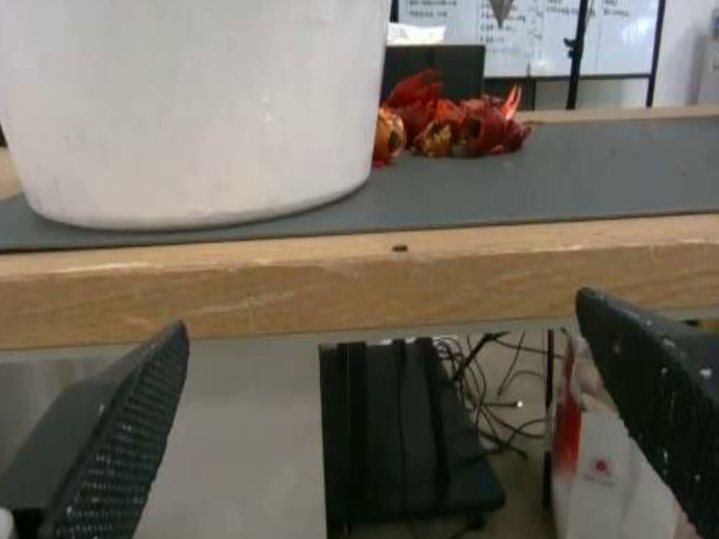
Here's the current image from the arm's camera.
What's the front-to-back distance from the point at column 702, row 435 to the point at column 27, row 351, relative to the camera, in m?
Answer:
0.067m
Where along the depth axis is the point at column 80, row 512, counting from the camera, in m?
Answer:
0.071m
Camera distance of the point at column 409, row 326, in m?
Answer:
0.163m
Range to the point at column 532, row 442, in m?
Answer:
1.456m
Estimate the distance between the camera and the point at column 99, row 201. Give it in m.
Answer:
0.174m
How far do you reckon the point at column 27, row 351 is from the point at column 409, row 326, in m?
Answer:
0.130m
